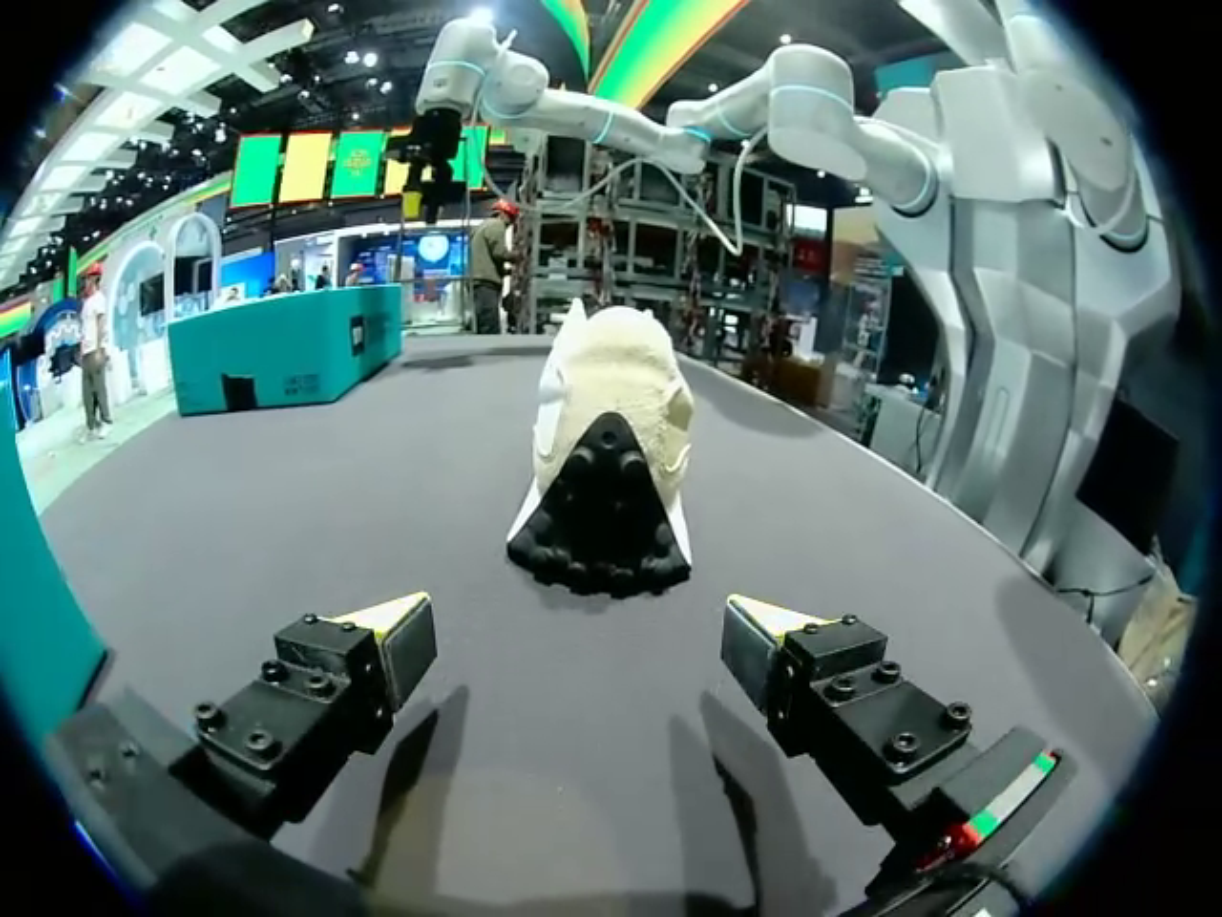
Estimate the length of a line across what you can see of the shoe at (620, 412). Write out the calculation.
Actual size ≈ 12.5 cm
Endpoints: (594, 591), (635, 309)
Size in pixels = √((635 - 594)² + (591 - 309)²) = 285 px
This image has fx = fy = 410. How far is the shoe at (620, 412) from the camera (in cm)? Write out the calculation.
Depth = focal length · actual size / size in pixels = 410 · 12.5 / 285 = 18.0 cm
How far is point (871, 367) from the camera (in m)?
1.778
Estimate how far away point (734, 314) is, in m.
2.787
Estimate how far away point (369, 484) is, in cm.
25.3
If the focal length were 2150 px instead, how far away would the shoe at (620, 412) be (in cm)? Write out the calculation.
Depth = focal length · actual size / size in pixels = 2150 · 12.5 / 285 = 94.3 cm
